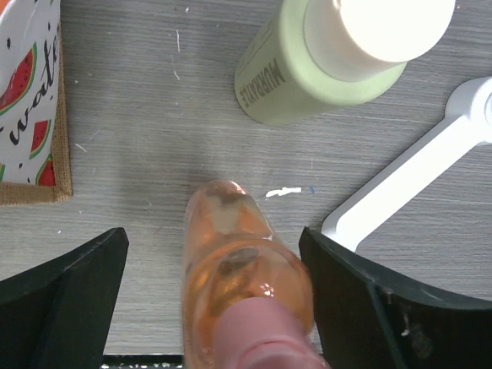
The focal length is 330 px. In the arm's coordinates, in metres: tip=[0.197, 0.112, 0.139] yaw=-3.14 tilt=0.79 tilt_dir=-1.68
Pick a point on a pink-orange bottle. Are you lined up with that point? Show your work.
Pink-orange bottle: pixel (244, 279)
Spot straight below the gripper: (212, 236)
Offset right in the picture ≈ 0.004 m
Offset up in the picture ≈ -0.001 m
Picture right, in the arm's axes = (cos(yaw), sin(yaw)) = (cos(-3.14), sin(-3.14)) = (-1.000, -0.002)
Picture up, in the arm's axes = (-sin(yaw), cos(yaw)) = (0.002, -1.000)
Move = offset right × picture right + offset up × picture up = 0.004 × (-1.000, -0.002) + (-0.001) × (0.002, -1.000) = (-0.004, 0.001) m
Target = tip + move = (0.197, 0.112) + (-0.004, 0.001) = (0.193, 0.113) m
Length of the move = √((-0.004)² + 0.001²) = 0.004 m
Lined up (within 0.02 m)? 0.004 < 0.02, so yes
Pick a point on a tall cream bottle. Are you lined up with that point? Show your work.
Tall cream bottle: pixel (331, 49)
Spot straight below the gripper: (212, 236)
Offset right in the picture ≈ 0.048 m
Offset up in the picture ≈ 0.080 m
Picture right, in the arm's axes = (cos(yaw), sin(yaw)) = (cos(-3.14), sin(-3.14)) = (-1.000, -0.002)
Picture up, in the arm's axes = (-sin(yaw), cos(yaw)) = (0.002, -1.000)
Move = offset right × picture right + offset up × picture up = 0.048 × (-1.000, -0.002) + 0.080 × (0.002, -1.000) = (-0.048, -0.080) m
Target = tip + move = (0.197, 0.112) + (-0.048, -0.080) = (0.149, 0.032) m
Length of the move = √((-0.048)² + (-0.080)²) = 0.093 m
Lined up (within 0.02 m)? 0.093 ≥ 0.02, so no
